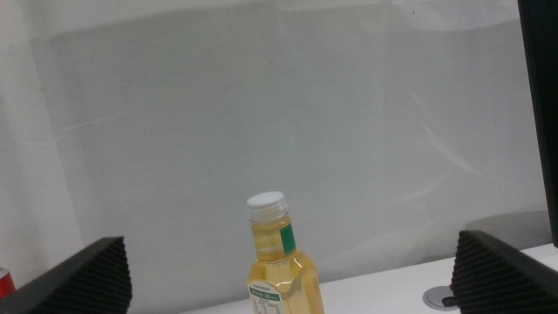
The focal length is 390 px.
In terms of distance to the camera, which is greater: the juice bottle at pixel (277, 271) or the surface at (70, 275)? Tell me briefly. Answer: The juice bottle at pixel (277, 271), it's more distant.
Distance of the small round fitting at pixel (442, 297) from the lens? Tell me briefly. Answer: Maybe 50.9 centimetres.
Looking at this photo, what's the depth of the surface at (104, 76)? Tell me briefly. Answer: Looks like 53.6 centimetres.
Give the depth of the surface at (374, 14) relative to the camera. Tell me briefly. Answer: It's roughly 55.5 centimetres from the lens.
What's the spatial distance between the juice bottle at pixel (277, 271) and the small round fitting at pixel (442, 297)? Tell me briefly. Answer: Close to 26.8 centimetres.
